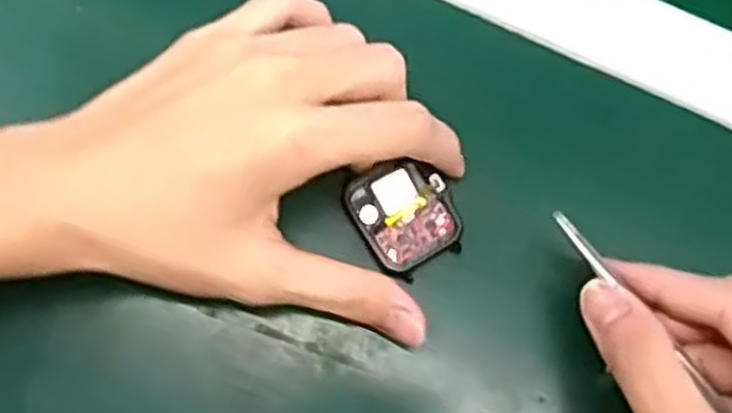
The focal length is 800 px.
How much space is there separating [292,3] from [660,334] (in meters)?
0.184

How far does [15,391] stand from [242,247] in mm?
116

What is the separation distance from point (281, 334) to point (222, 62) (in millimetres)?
109

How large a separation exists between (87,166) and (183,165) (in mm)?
35

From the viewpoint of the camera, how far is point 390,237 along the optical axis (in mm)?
319

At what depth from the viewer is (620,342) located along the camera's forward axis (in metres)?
0.275

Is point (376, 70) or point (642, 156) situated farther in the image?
point (642, 156)

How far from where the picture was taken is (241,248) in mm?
278

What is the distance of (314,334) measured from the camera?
316mm

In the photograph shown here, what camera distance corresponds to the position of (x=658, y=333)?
0.891 feet

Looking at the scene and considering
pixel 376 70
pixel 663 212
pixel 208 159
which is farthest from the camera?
pixel 663 212

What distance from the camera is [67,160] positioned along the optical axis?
0.908 feet

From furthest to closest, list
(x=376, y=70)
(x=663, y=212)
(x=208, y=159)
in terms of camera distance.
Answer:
(x=663, y=212)
(x=376, y=70)
(x=208, y=159)

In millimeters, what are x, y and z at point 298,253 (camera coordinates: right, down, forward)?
(-25, 17, 287)

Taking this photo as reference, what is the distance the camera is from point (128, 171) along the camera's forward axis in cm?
27.3

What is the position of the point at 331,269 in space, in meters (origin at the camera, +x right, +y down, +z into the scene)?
(-0.013, 0.023, 0.290)

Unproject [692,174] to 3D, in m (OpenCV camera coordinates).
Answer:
(0.184, -0.018, 0.455)

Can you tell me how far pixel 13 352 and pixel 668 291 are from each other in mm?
248

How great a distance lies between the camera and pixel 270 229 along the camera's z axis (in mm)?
286

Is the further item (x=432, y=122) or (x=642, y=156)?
(x=642, y=156)

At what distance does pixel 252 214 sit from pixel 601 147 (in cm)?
28.8

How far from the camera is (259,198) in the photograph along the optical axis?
27.3 centimetres
